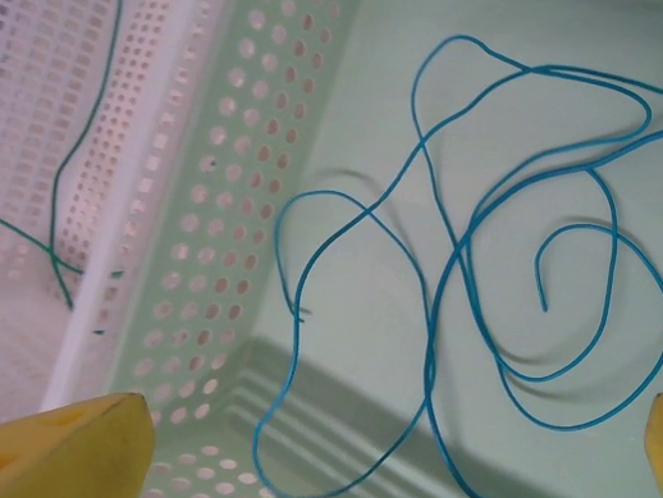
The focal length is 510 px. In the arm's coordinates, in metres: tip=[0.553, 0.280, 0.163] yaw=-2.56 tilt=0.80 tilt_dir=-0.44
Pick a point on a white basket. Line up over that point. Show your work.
White basket: at (167, 69)
Spot straight below the gripper: (553, 371)
Offset right in the image ≈ -0.126 m
Offset up in the image ≈ 0.122 m
Image right, in the arm's axes = (cos(yaw), sin(yaw)) = (cos(-2.56), sin(-2.56)) = (-0.836, -0.549)
Image up, in the arm's axes = (-sin(yaw), cos(yaw)) = (0.549, -0.836)
Move = offset right × image right + offset up × image up = -0.126 × (-0.836, -0.549) + 0.122 × (0.549, -0.836) = (0.172, -0.033) m
Goal = tip + move = (0.553, 0.280) + (0.172, -0.033) = (0.725, 0.247) m
Distance to move = √(0.172² + (-0.033)²) = 0.175 m
Lined up before moving (within 0.02 m)? 0.175 ≥ 0.02, so no
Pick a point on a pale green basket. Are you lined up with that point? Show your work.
Pale green basket: at (275, 160)
Spot straight below the gripper: (553, 371)
Offset right in the image ≈ -0.135 m
Offset up in the image ≈ 0.109 m
Image right, in the arm's axes = (cos(yaw), sin(yaw)) = (cos(-2.56), sin(-2.56)) = (-0.836, -0.549)
Image up, in the arm's axes = (-sin(yaw), cos(yaw)) = (0.549, -0.836)
Move = offset right × image right + offset up × image up = -0.135 × (-0.836, -0.549) + 0.109 × (0.549, -0.836) = (0.173, -0.017) m
Goal = tip + move = (0.553, 0.280) + (0.173, -0.017) = (0.726, 0.263) m
Distance to move = √(0.173² + (-0.017)²) = 0.174 m
Lined up (within 0.02 m)? 0.174 ≥ 0.02, so no
